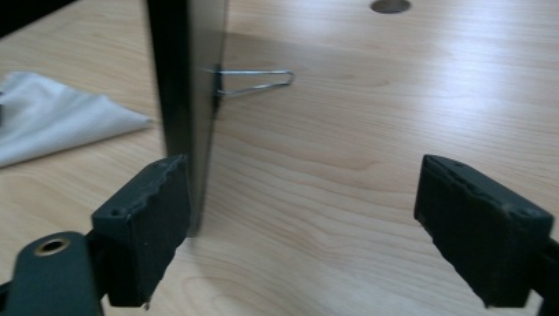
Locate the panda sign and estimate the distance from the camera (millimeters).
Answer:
(187,94), 115 millimeters

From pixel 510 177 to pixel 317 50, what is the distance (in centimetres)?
21.6

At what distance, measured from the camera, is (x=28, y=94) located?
1.051 feet

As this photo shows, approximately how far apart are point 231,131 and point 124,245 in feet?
0.650

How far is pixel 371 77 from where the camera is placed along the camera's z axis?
28.1 centimetres

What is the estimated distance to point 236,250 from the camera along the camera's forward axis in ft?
0.601

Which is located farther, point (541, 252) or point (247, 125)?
point (247, 125)

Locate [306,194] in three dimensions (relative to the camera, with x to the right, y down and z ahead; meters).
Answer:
(0.019, 0.025, 0.204)

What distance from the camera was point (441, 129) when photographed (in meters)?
0.227

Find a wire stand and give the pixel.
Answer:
(256, 81)

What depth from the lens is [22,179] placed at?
0.250m

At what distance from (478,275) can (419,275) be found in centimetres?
10.0

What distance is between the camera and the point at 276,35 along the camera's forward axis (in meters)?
0.361

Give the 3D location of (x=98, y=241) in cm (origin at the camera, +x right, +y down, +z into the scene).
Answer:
(-3.9, 1.8, 6.3)

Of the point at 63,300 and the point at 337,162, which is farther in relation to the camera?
the point at 337,162

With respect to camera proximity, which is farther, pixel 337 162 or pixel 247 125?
pixel 247 125

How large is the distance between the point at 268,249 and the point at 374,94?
0.547ft

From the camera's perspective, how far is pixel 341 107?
25.8cm

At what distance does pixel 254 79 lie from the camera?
304 mm
